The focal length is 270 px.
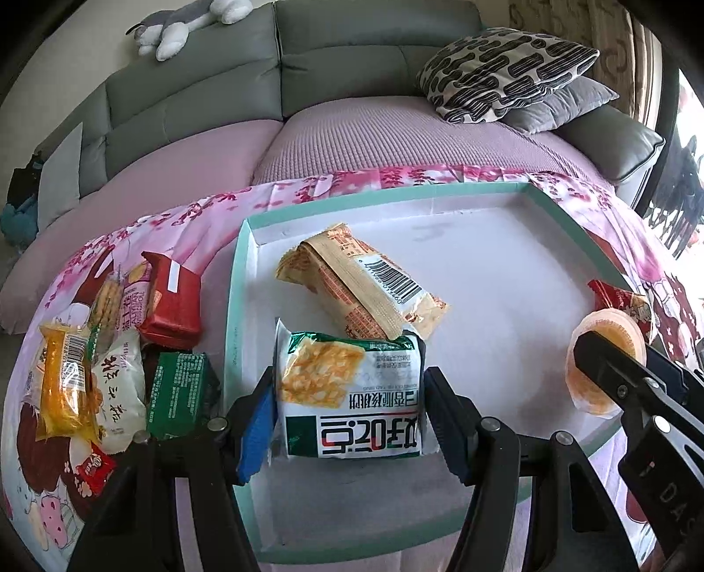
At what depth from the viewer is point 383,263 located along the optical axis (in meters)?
0.157

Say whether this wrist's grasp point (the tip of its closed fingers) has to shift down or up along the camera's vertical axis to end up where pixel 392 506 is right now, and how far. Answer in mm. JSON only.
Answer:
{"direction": "down", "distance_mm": 64}

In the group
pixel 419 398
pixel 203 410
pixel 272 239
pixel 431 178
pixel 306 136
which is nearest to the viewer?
pixel 419 398

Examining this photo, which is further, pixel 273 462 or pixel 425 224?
pixel 425 224

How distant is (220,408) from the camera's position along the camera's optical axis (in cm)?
14.3

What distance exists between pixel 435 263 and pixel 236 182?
37.3 cm

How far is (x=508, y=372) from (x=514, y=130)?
0.512m

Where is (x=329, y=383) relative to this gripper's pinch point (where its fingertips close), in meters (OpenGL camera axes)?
(-0.008, 0.003, 0.027)

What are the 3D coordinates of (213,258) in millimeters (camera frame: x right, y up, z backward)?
(-126, 41, -224)

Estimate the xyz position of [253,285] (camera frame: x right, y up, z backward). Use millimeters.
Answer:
(-73, 13, -194)

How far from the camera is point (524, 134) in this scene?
38.0 centimetres

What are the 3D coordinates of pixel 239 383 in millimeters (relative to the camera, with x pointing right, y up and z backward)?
(-60, -43, -132)

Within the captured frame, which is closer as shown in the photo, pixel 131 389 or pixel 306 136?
pixel 131 389

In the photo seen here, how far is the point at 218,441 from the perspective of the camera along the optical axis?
0.067 metres

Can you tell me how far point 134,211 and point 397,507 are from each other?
1.826 ft

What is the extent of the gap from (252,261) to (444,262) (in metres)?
0.150

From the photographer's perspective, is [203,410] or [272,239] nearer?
[203,410]

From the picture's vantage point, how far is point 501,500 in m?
0.045

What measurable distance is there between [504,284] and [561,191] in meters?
0.250

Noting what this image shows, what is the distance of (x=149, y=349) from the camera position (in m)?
0.170

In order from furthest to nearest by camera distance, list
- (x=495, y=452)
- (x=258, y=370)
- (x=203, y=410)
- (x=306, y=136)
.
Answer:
1. (x=306, y=136)
2. (x=258, y=370)
3. (x=203, y=410)
4. (x=495, y=452)

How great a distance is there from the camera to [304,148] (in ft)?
1.263

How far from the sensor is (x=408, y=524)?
96mm

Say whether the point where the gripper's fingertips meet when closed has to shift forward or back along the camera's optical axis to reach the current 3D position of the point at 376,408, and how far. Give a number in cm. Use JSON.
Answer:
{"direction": "back", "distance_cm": 2.8}

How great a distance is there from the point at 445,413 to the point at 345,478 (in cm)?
6.7

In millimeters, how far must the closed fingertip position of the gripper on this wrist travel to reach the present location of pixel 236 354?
65

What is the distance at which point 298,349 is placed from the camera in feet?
0.363
